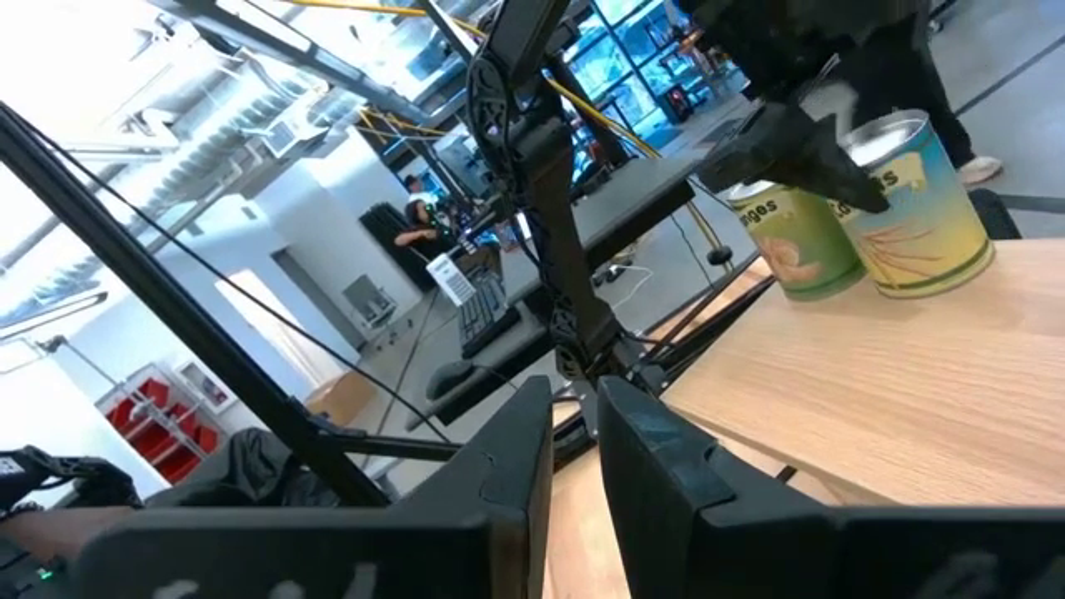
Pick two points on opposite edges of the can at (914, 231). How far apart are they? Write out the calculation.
Physical size ~ 11.5 cm
Endpoints: (861, 127), (944, 289)
Size in the image = sqrt((944 - 861)**2 + (289 - 127)**2) = 182 px
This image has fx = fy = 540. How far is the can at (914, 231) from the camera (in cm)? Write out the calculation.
Depth = focal length * physical size / size in the image = 540 * 11.5 / 182 = 34.1 cm
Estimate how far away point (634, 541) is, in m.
0.082
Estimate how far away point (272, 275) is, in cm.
483.7
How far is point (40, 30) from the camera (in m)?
2.773
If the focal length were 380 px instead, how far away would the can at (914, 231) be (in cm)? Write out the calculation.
Depth = focal length * physical size / size in the image = 380 * 11.5 / 182 = 24.0 cm
